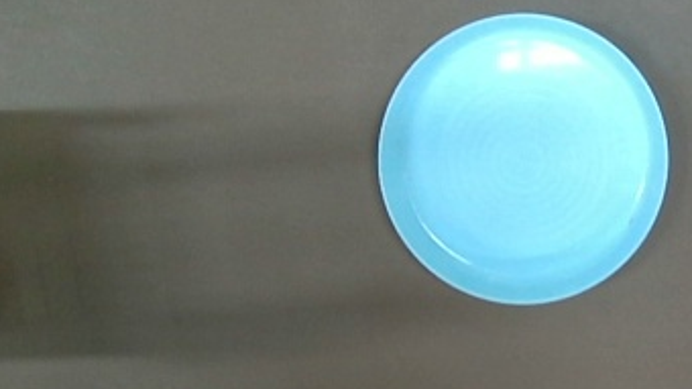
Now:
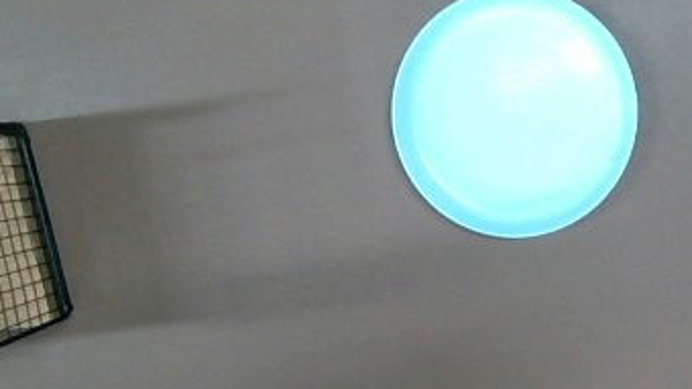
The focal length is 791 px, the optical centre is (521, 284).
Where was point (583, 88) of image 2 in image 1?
[605, 138]
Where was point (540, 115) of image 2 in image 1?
[553, 163]
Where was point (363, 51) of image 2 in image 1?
[351, 69]
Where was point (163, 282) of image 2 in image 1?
[100, 310]
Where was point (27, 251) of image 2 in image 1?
out of view
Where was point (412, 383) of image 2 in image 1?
out of view
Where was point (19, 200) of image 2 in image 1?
out of view
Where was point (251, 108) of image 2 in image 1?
[213, 123]
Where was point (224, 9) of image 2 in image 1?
[188, 2]
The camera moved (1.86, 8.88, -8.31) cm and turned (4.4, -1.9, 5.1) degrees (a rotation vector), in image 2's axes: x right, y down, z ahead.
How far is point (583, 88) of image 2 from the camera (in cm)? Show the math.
In image 1: (605, 138)
Lens distortion: small
Corrected for the turn = (605, 138) rotated by (-4.4, 1.9, -5.1) degrees = (620, 192)
Shift in y = 192 - 88 = 104 px
Pixels from centre = 192 - 284 = -92 px
Depth = (focal length × move down - pixels from centre × move ahead) / shift = (791 × 8.88 - (-92) × (-8.31)) / 104 = (7024.08 - 764.52) / 104 = 6259.56 / 104 = 60.2 cm
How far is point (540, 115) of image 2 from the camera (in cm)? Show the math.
In image 1: (553, 163)
Lens distortion: small
Corrected for the turn = (553, 163) rotated by (-4.4, 1.9, -5.1) degrees = (571, 221)
Shift in y = 221 - 115 = 106 px
Pixels from centre = 221 - 284 = -63 px
Depth = (focal length × move down - pixels from centre × move ahead) / shift = (791 × 8.88 - (-63) × (-8.31)) / 106 = (7024.08 - 523.53) / 106 = 6500.55 / 106 = 61.3 cm
